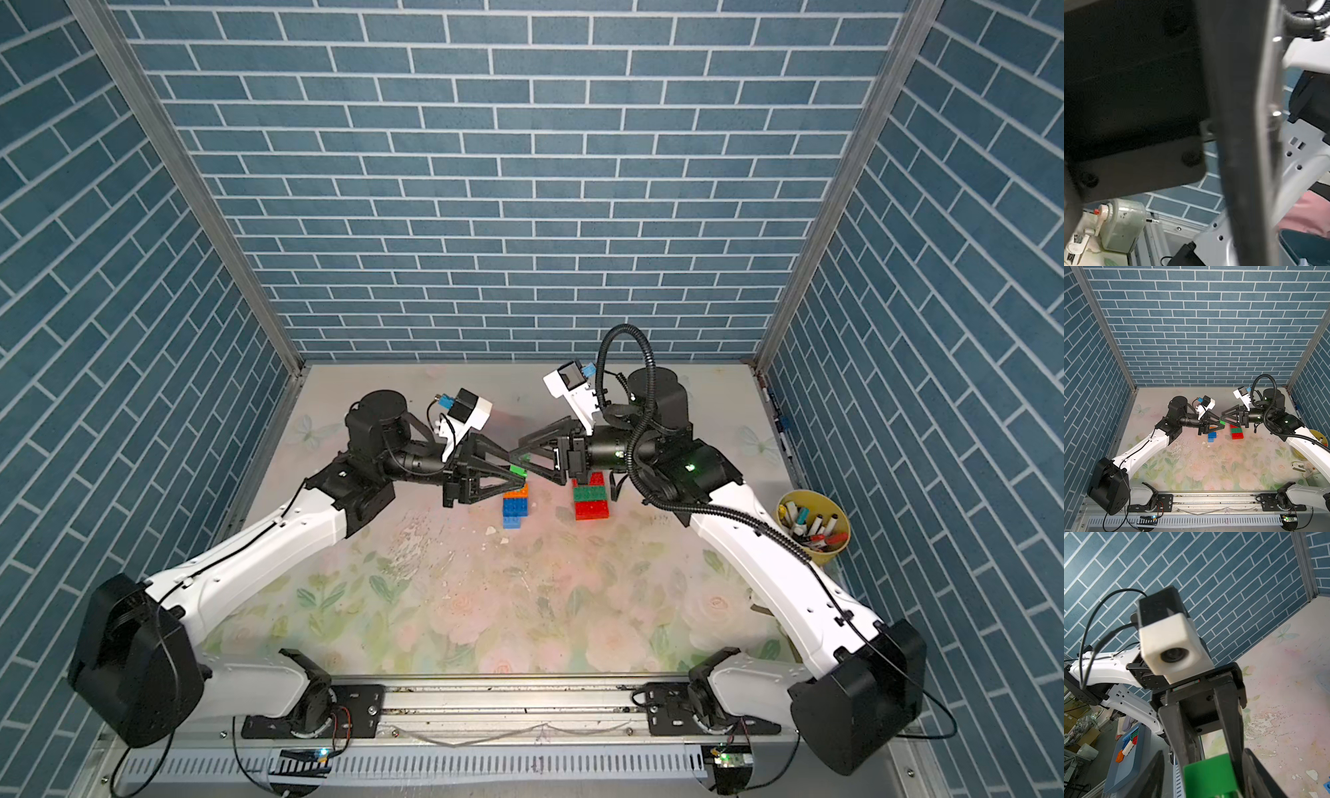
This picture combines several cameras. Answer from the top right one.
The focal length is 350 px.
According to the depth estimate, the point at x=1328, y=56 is 14in from the camera.
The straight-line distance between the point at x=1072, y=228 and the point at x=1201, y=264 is 14in.
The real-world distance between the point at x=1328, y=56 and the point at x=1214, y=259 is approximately 10in.
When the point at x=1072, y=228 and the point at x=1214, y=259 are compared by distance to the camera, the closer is the point at x=1072, y=228.
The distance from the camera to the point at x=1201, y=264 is 18in.
